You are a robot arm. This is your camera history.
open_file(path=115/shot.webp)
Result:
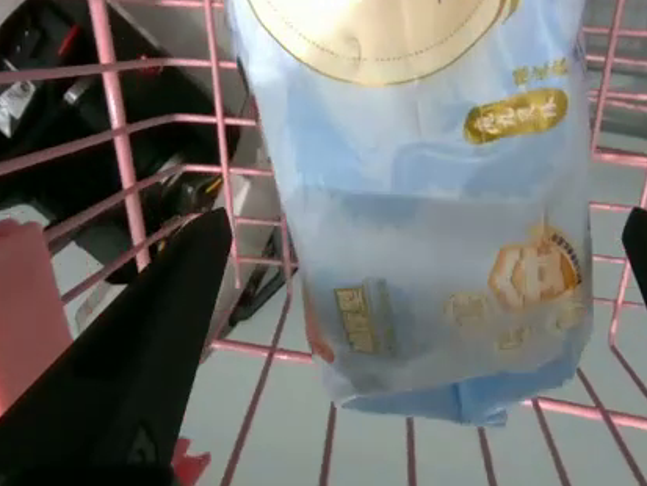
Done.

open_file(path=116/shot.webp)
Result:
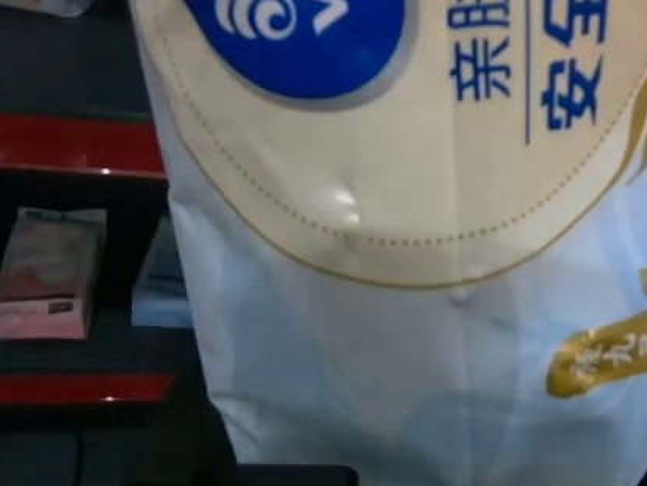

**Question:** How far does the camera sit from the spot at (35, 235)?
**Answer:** 78.3 cm

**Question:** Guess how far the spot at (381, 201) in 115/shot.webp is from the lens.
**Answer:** 10.7 cm

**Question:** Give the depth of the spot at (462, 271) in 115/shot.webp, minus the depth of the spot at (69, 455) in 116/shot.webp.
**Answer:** -88.9 cm

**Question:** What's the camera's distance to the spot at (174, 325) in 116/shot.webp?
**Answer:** 75.0 cm

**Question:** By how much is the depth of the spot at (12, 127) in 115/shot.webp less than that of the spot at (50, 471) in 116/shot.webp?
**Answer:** 19.2 cm

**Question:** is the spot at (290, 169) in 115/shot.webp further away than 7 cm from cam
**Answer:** yes

